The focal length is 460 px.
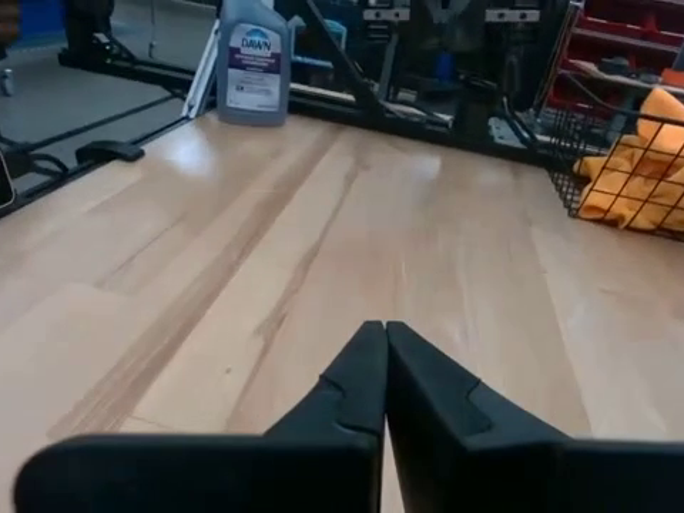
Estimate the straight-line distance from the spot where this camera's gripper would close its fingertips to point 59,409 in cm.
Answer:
18.8

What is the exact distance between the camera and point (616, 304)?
371 mm

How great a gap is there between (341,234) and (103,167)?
0.241 metres

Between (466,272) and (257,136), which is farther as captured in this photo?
(257,136)

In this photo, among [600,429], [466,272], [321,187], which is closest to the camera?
[600,429]

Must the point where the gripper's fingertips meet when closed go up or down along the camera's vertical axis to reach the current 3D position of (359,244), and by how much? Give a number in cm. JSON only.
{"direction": "up", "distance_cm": 2.9}

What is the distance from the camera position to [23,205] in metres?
0.359

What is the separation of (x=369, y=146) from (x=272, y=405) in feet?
1.443

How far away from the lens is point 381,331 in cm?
9.9

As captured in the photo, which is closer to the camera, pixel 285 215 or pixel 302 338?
pixel 302 338

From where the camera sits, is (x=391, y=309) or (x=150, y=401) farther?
(x=391, y=309)

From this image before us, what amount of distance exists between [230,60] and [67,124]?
2630 millimetres

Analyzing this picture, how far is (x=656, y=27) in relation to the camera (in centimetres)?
325.2

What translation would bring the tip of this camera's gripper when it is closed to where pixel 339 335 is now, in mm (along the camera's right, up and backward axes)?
(-12, -30, -181)

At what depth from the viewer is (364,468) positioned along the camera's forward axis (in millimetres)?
35

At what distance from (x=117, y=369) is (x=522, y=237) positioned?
0.368 meters

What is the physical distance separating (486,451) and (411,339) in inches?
1.58

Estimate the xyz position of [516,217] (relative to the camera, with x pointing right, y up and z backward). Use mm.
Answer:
(184, 41, -486)

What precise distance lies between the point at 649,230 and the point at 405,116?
361 millimetres

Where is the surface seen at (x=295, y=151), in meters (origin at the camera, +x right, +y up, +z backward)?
(-0.055, 0.125, -0.553)

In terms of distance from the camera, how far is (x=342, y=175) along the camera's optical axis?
1.672ft

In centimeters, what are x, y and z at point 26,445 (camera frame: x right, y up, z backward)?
(-13.8, -8.3, -20.0)

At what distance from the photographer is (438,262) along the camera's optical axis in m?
0.383

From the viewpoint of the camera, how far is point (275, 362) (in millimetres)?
264

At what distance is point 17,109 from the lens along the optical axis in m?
2.787

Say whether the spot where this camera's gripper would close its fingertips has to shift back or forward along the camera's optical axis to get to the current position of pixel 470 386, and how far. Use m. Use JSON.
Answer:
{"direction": "back", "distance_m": 0.037}

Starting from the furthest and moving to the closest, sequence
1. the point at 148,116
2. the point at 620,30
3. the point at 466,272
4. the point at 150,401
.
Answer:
the point at 620,30
the point at 148,116
the point at 466,272
the point at 150,401
